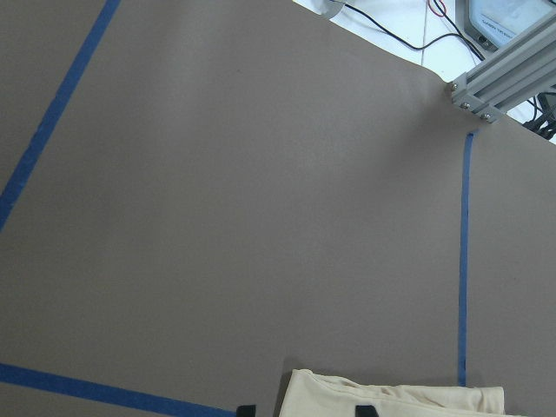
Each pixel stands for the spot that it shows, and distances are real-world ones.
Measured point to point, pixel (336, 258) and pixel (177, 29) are 0.250 meters apart.
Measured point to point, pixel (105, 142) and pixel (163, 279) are 0.114 meters apart.
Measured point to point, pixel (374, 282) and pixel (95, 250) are 0.233 meters apart.
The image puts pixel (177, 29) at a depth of 0.363 meters.
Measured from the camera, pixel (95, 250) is 0.282 meters away.
